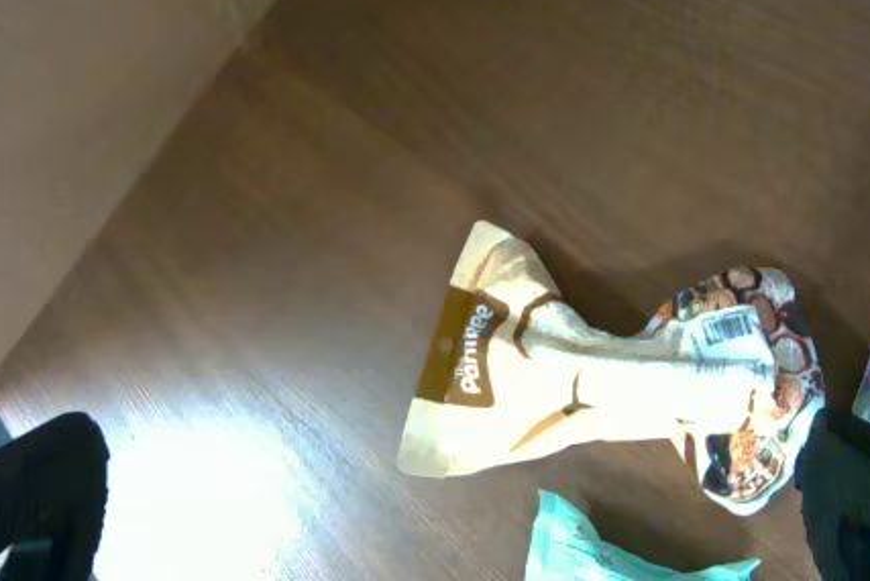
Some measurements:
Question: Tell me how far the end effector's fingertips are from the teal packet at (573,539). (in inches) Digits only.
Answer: 11.1

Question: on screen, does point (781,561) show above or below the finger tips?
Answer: below

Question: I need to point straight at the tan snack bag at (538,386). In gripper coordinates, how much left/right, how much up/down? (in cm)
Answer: right 3.4, down 16.9

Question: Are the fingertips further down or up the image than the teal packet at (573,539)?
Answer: up

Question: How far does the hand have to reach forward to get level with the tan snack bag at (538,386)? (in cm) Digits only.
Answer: 21.2

